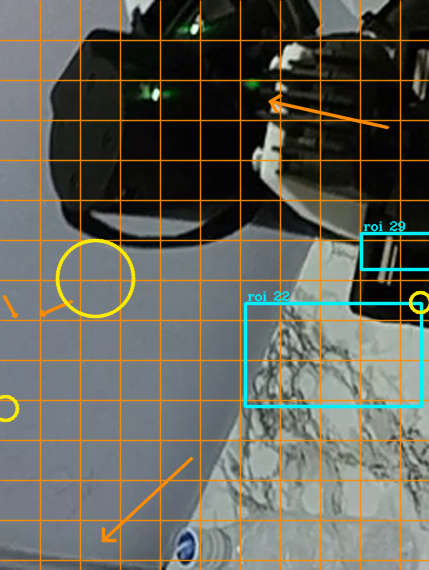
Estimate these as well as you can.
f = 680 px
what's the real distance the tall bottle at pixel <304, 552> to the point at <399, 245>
33.8 cm.
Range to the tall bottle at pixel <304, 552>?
47.8 cm.
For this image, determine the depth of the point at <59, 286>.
73.9 cm.
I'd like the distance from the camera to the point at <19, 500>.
80.6 cm.
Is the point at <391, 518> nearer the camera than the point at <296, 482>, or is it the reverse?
The point at <391, 518>.
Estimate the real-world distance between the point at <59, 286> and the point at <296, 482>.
33.1 cm.
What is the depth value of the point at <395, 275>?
21.5 cm.
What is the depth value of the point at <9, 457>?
78.2 cm.
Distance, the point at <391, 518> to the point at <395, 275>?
42.9 cm.
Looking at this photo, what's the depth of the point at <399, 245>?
21.3 cm.
